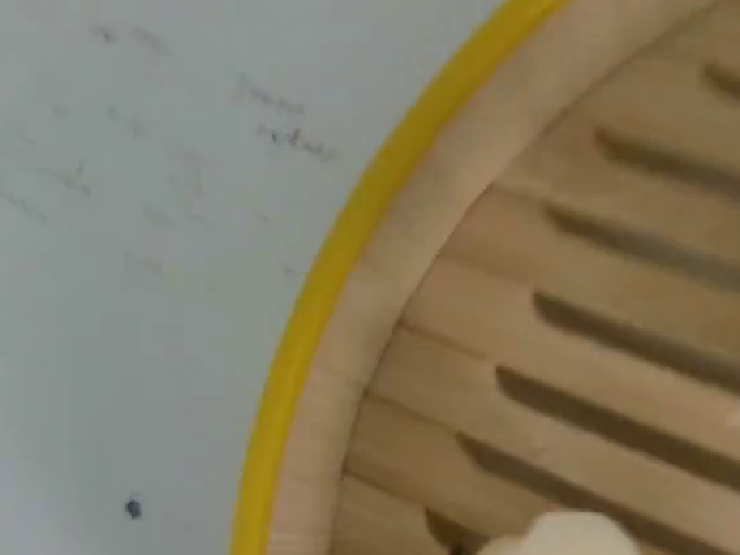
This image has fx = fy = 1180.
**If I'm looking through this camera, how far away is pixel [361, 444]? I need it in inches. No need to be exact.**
9

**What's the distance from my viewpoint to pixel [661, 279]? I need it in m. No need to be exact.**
0.21

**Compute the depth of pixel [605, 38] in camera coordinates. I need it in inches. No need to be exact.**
8

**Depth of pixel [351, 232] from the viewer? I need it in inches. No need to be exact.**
8

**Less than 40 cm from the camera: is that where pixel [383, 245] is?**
Yep

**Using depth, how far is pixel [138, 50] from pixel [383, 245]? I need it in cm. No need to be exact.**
13

